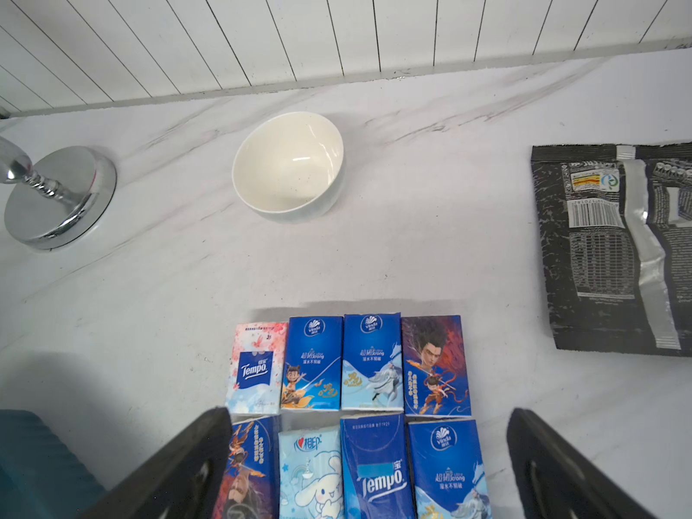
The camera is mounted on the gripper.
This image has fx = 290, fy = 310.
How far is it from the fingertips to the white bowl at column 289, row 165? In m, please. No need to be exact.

0.33 m

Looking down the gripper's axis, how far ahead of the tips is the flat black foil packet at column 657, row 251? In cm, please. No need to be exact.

18 cm

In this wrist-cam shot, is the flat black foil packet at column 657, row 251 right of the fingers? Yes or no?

yes

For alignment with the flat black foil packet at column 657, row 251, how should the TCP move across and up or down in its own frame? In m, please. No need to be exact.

right: 0.26 m; down: 0.02 m

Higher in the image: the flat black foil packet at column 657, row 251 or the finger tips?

the flat black foil packet at column 657, row 251

